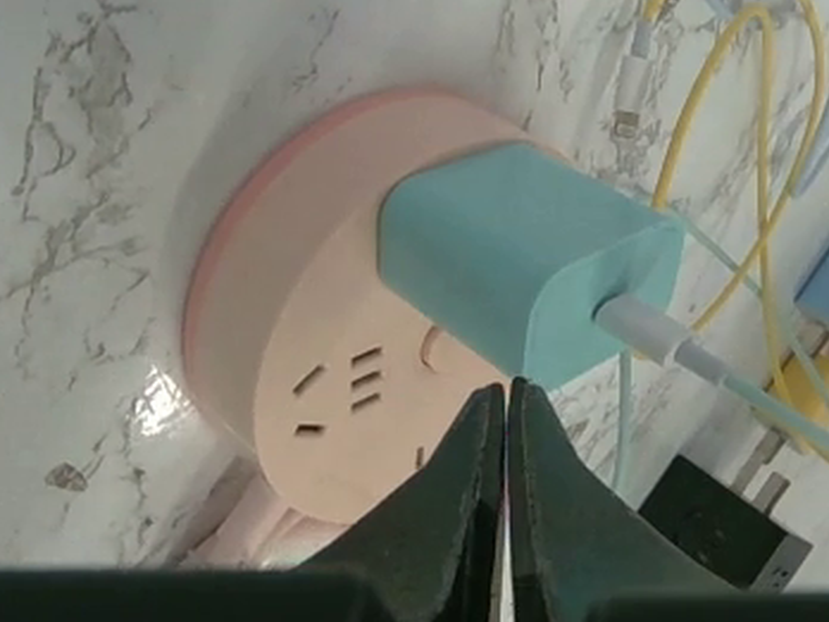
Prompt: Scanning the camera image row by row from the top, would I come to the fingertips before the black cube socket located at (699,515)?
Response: yes

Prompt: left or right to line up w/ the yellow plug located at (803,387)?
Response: right

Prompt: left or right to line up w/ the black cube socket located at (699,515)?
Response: right

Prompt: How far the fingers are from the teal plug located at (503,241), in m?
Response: 0.029 m

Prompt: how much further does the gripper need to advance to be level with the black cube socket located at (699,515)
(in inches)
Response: 4.0 in

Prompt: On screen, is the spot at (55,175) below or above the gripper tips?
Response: above

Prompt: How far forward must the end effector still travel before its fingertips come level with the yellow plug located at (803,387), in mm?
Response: 170 mm

